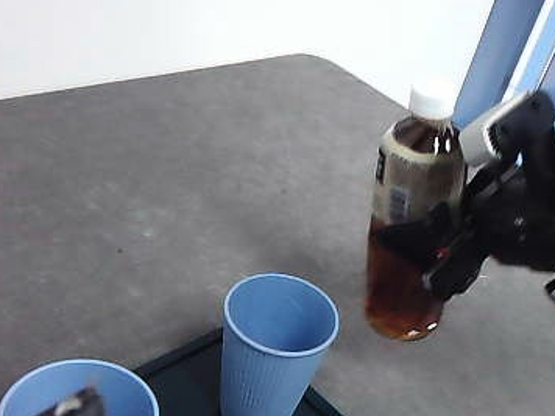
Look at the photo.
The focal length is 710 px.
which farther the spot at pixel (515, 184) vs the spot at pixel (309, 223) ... spot at pixel (309, 223)
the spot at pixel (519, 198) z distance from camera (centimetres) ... 45.4
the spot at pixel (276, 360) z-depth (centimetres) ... 49.2
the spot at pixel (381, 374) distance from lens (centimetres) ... 64.8
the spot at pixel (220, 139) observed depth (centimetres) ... 93.0
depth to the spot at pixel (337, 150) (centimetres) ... 98.5
